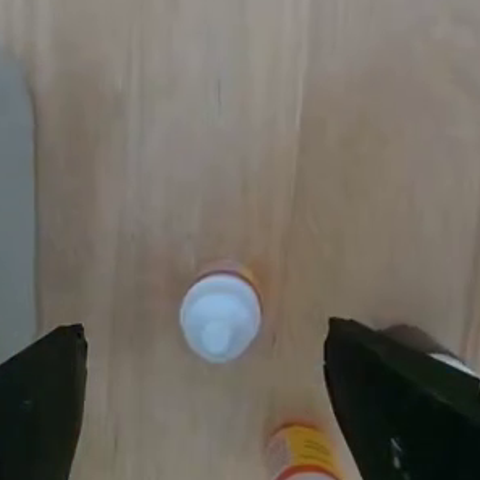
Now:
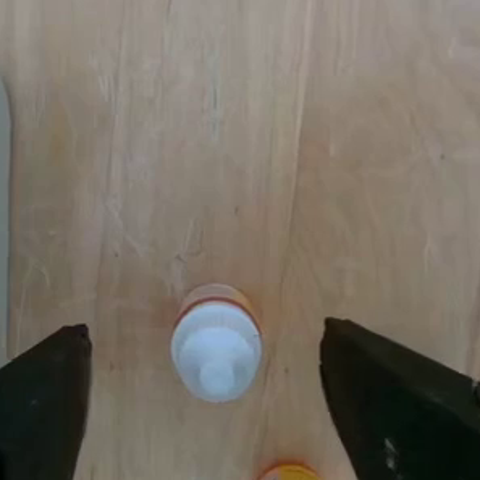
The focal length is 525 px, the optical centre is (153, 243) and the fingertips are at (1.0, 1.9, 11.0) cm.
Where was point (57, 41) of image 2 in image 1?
[74, 39]
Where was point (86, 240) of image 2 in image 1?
[105, 221]
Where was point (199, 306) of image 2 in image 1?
[204, 279]
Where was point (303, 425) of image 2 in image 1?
[306, 384]
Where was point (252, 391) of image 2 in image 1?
[254, 353]
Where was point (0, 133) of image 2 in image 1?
[24, 128]
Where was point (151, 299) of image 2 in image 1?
[165, 275]
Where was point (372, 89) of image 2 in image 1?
[368, 73]
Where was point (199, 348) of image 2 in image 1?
[202, 313]
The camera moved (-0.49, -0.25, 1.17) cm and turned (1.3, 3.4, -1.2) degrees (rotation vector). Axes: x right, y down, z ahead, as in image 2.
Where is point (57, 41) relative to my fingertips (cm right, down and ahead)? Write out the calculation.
In image 1: (74, 39)
Lens distortion: small
With the camera's turn undone = (74, 39) rotated by (-1.3, -3.4, 1.2) degrees = (47, 49)
Disparity in x = 47 - 57 = -10 px
Pixels from centre = 47 - 153 = -106 px
Depth = (focal length · move right - pixels from centre · move ahead) / disparity = (525 · (-0.49) - (-106) · 1.17) / (-10) = (-257.25 - (-124.02)) / (-10) = -133.23 / (-10) = 13.3 cm
Right of the camera = (x - centre x) · depth / focal length = (57 - 153) · 13.3 / 525 = -2.4 cm
Down from the camera = (y - centre y) · depth / focal length = (41 - 243) · 13.3 / 525 = -5.1 cm
From the fingertips = (right, down, depth) - fingertips = (-2.4, -5.1, 13.3) - (1.0, 1.9, 11.0) = (-3.4, -7.0, 2.3) cm
If I closed now, would that point be between the fingertips? no
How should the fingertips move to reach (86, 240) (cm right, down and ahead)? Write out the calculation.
In image 1: (105, 221)
Lens distortion: small
With the camera's turn undone = (105, 221) rotated by (-1.3, -3.4, 1.2) degrees = (74, 231)
Disparity in x = 74 - 86 = -12 px
Pixels from centre = 74 - 153 = -79 px
Depth = (focal length · move right - pixels from centre · move ahead) / disparity = (525 · (-0.49) - (-79) · 1.17) / (-12) = (-257.25 - (-92.43)) / (-12) = -164.82 / (-12) = 13.7 cm
Right of the camera = (x - centre x) · depth / focal length = (86 - 153) · 13.7 / 525 = -1.7 cm
Down from the camera = (y - centre y) · depth / focal length = (240 - 243) · 13.7 / 525 = -0.1 cm
From the fingertips = (right, down, depth) - fingertips = (-1.7, -0.1, 13.7) - (1.0, 1.9, 11.0) = (-2.7, -2.0, 2.7) cm
If I closed now, would that point be between the fingertips? no
